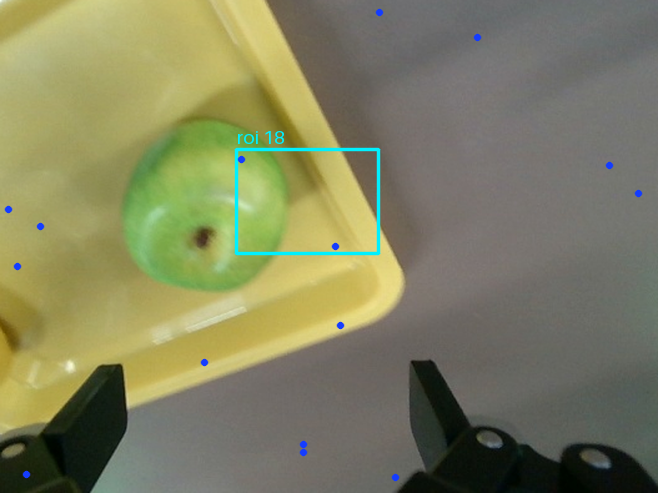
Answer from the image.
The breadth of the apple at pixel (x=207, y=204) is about 0.07 meters.
